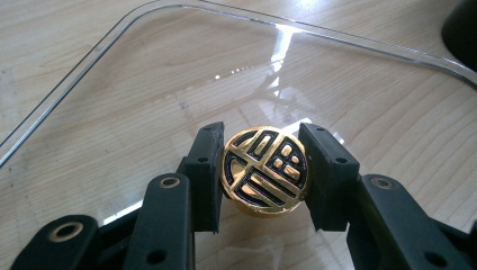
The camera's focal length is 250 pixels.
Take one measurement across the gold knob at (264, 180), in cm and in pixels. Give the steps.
True span: about 3.4 cm
Edges: (264, 126), (264, 214)
Apparent span = 214 - 126 = 88 px
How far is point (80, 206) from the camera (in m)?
0.121
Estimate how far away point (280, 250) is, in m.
0.109
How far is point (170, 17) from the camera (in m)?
0.200
